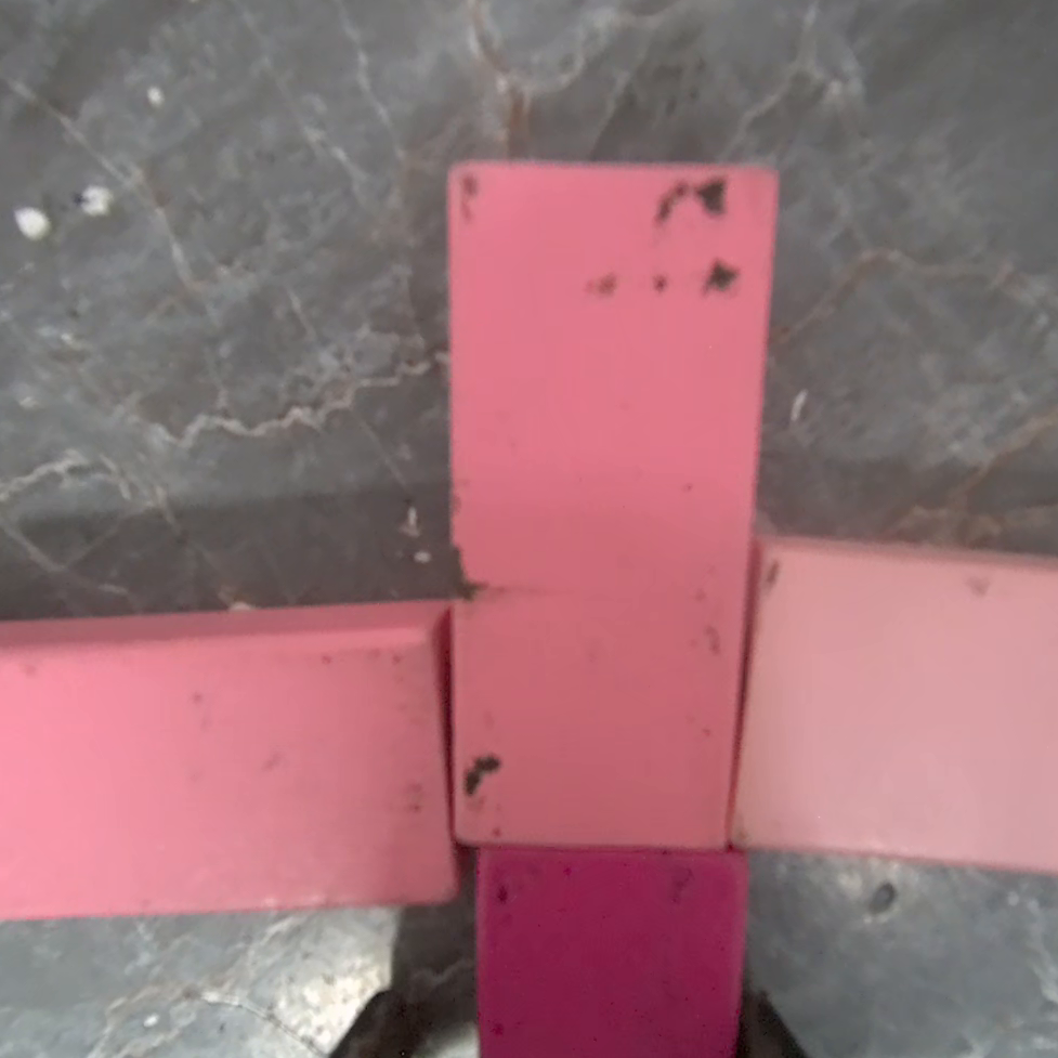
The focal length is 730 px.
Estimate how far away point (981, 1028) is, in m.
0.095
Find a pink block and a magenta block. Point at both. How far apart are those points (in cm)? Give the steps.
Pink block: at (606, 415), depth ≈ 6.6 cm
Magenta block: at (606, 1033), depth ≈ 7.9 cm
Gap across the image ≈ 5.9 cm
Depth gap = 7.9 − 6.6 = 1.3 cm
Straight-line distance = √(gap across the image² + depth gap²) = √(5.9² + 1.3²) = 6.0 cm
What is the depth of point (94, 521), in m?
0.085
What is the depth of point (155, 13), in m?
0.074
